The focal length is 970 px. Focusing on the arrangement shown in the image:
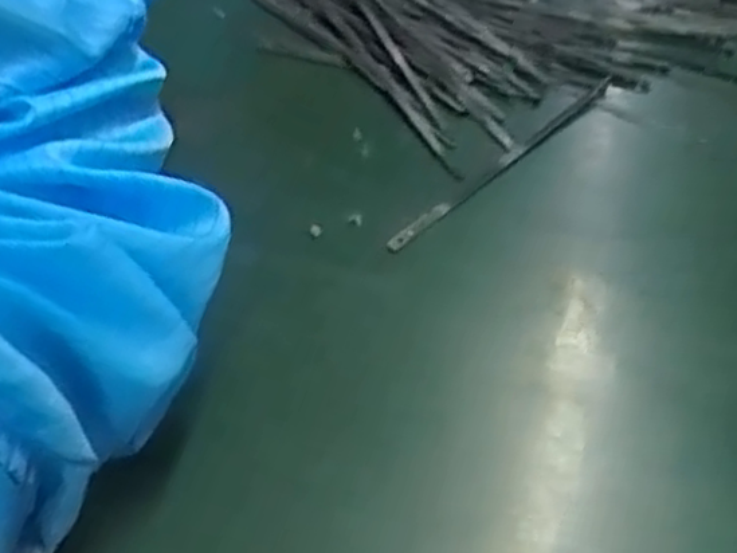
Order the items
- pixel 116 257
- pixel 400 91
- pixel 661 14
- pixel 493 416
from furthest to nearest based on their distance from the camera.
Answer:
1. pixel 661 14
2. pixel 400 91
3. pixel 493 416
4. pixel 116 257

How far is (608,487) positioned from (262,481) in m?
0.088

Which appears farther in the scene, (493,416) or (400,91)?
(400,91)

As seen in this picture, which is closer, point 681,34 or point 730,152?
point 730,152

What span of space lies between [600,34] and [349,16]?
109mm

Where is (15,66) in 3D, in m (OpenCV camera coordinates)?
(-0.089, -0.053, 0.248)

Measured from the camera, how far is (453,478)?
25.3 cm

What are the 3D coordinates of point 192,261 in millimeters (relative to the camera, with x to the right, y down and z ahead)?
(-45, -4, 251)

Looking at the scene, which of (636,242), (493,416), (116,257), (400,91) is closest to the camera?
(116,257)

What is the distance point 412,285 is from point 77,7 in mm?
126

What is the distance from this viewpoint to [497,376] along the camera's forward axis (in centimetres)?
27.6

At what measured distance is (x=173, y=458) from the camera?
25.0 centimetres

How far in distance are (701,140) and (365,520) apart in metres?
0.213

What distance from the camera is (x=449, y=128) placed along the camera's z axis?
14.75 inches

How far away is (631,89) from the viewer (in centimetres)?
38.5

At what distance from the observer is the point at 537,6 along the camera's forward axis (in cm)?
42.7

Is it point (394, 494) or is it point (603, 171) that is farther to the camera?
point (603, 171)

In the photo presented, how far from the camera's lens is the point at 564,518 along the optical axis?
0.238 meters

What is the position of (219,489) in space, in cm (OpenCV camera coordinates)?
(-3.8, 5.4, 24.6)

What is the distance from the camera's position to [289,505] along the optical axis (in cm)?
24.3

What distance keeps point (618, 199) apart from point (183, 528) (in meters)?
0.199

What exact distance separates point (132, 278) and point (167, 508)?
57 mm

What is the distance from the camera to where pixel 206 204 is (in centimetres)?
26.0
